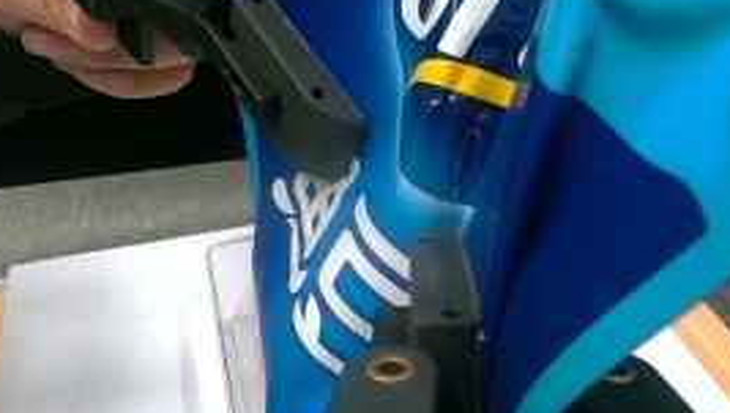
**Question:** What distance is the bag seen at <649, 168> from the camera at?
**Answer:** Roughly 4.8 cm.

**Question:** What distance is the spot at pixel <184, 146> from the camera at?
**Answer:** Roughly 136.8 cm.

**Question:** What distance is the spot at pixel <176, 154> from the camera at?
**Answer:** Roughly 138.4 cm.

**Question:** What distance is the spot at pixel <236, 181> from the camera at?
**Answer:** Roughly 162.6 cm.

**Question:** What distance is the spot at pixel <498, 315> from the camera at?
**Answer:** Roughly 7.2 cm.

**Question:** What distance is the spot at pixel <198, 307> from the camera at?
**Answer:** Roughly 48.1 cm.

**Question:** I'd like to know which is nearer the camera: the spot at pixel <709, 397> or the spot at pixel <419, 395>.
**Answer:** the spot at pixel <419, 395>

